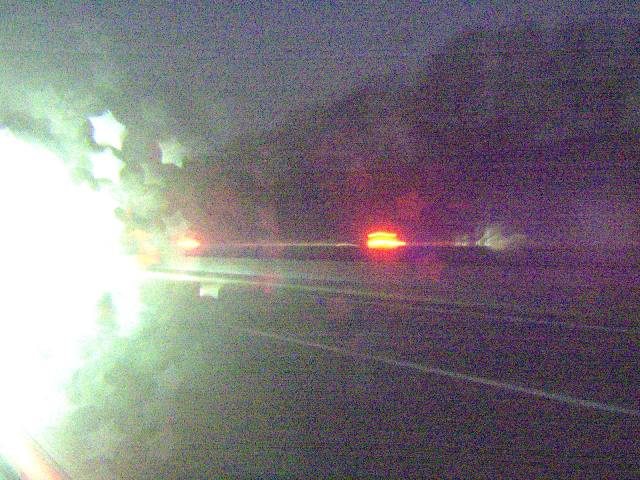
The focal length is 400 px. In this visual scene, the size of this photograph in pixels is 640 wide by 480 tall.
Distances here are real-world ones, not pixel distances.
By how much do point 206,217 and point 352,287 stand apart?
59238 mm

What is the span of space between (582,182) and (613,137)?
19.0 ft

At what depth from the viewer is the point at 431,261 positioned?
11.1m

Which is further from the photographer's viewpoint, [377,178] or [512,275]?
[377,178]

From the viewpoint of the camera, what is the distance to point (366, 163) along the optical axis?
59.8 meters

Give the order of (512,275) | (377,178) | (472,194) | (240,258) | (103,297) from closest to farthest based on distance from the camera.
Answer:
(512,275) < (103,297) < (240,258) < (472,194) < (377,178)

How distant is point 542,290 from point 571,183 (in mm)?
30025

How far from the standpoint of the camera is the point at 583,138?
44.5 metres

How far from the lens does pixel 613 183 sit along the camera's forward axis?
31605 millimetres

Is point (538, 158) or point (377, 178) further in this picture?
point (377, 178)

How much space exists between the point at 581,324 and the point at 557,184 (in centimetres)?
3206

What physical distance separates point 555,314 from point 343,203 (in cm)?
4218

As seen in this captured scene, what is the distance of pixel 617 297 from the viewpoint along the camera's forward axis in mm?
8082

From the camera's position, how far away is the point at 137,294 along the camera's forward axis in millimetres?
11684

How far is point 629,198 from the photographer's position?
1205 inches

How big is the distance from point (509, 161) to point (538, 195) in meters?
16.3

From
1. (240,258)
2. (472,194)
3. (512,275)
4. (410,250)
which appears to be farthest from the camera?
(472,194)

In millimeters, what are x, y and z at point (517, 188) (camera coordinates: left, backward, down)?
(-17587, -37211, -4492)

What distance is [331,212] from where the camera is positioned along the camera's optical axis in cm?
4884

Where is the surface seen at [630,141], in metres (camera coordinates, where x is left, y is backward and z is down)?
(-25.55, -34.99, -7.96)

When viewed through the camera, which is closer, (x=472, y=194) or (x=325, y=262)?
(x=325, y=262)

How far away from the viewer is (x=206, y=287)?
13354mm

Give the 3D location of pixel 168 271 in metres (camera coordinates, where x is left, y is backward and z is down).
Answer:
(7.05, -18.03, 1.44)
